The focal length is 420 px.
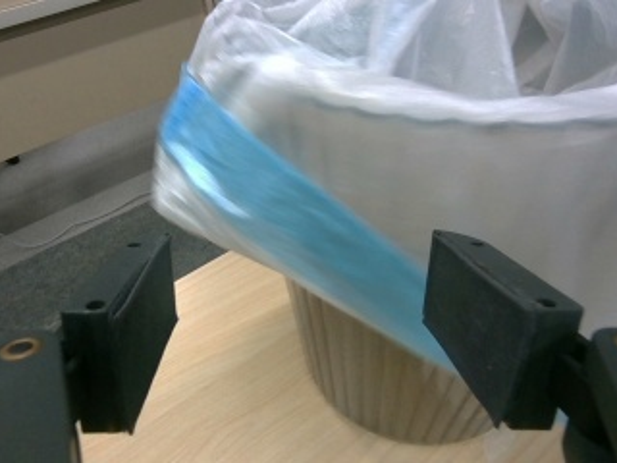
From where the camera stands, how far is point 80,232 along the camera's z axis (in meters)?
1.44

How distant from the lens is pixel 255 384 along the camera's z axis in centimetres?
33.0

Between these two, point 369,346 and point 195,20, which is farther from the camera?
point 195,20

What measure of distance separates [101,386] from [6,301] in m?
1.49

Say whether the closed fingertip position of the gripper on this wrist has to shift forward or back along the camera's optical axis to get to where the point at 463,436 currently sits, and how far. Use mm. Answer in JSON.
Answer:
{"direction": "forward", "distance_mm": 175}

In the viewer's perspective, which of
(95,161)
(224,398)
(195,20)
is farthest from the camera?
(95,161)

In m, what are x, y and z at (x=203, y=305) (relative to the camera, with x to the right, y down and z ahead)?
(-0.100, 0.070, 0.390)

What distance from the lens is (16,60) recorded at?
3.696 ft

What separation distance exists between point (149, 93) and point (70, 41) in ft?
0.98

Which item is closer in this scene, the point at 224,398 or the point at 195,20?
the point at 224,398

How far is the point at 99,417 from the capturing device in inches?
2.64

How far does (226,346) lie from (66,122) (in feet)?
4.17

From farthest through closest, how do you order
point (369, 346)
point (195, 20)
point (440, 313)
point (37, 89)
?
point (195, 20), point (37, 89), point (369, 346), point (440, 313)

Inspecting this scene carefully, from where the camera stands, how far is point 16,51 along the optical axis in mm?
1113

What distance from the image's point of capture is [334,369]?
274 millimetres

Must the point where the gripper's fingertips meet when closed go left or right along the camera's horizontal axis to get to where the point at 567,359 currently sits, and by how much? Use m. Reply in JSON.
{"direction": "right", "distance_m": 0.043}

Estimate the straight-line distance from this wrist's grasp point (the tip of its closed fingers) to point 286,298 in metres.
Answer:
0.28

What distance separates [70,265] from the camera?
1.33m

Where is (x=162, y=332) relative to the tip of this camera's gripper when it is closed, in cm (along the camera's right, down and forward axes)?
(-3.0, 1.4, -2.6)

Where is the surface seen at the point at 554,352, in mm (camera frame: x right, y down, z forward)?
(41, 20, 73)

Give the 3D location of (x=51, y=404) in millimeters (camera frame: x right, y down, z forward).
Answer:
(-31, 21, 47)

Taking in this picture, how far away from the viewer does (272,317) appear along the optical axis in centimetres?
37.7

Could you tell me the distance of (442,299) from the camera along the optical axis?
0.10m

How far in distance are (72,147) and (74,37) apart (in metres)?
0.85

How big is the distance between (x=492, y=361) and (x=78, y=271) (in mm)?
1459

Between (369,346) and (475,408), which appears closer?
(369,346)

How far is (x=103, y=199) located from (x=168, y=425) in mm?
1486
